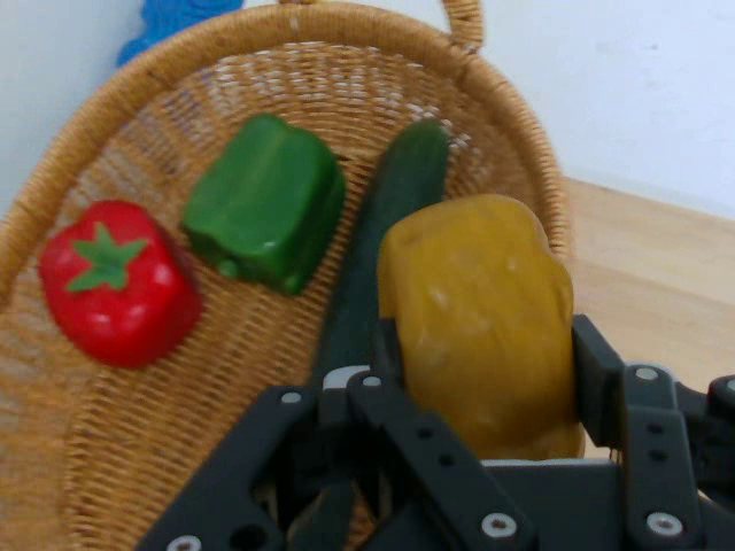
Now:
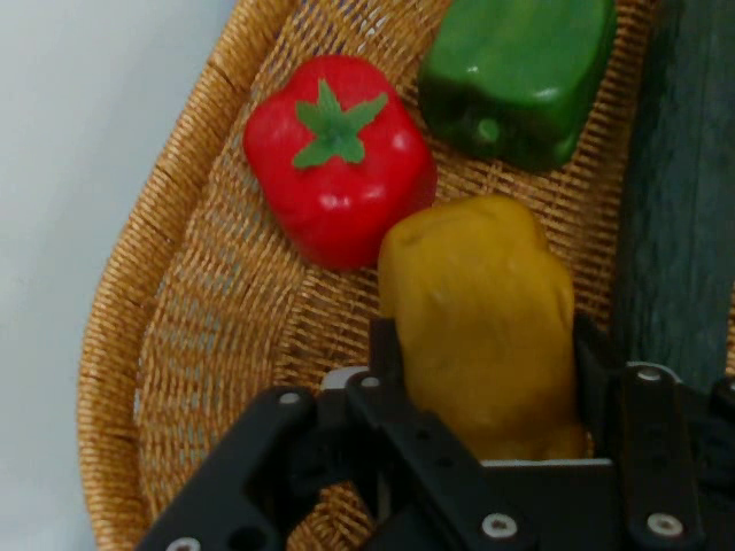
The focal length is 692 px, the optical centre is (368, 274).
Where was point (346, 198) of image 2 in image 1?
[112, 315]
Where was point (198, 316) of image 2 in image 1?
[2, 401]
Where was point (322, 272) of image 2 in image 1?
[114, 366]
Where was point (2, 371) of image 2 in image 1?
out of view
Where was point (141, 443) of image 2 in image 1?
out of view
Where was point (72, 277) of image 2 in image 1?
out of view
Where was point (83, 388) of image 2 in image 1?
out of view
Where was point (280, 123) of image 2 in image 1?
[65, 255]
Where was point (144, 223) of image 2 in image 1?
out of view
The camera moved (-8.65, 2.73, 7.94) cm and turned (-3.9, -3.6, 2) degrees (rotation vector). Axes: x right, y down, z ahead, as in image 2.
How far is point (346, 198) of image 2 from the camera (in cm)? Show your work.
Match in image 1: (112, 315)
Lens distortion: small
With the camera's turn undone = (112, 315) rotated by (3.9, 3.6, -2) degrees = (162, 275)
Parallax in x = 162 - 346 = -184 px
Pixels from centre = 162 - 368 = -206 px
Depth = (focal length * move right - pixels from centre * move ahead) / parallax = (692 * (-8.65) - (-206) * 7.94) / (-184) = (-5985.8 - (-1635.64)) / (-184) = -4350.16 / (-184) = 23.6 cm
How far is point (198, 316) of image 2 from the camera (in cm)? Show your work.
Match in image 1: (2, 401)
Lens distortion: small
With the camera's turn undone = (2, 401) rotated by (3.9, 3.6, -2) degrees = (63, 361)
Parallax in x = 63 - 198 = -135 px
Pixels from centre = 63 - 368 = -305 px
Depth = (focal length * move right - pixels from centre * move ahead) / parallax = (692 * (-8.65) - (-305) * 7.94) / (-135) = (-5985.8 - (-2421.7)) / (-135) = -3564.1 / (-135) = 26.4 cm
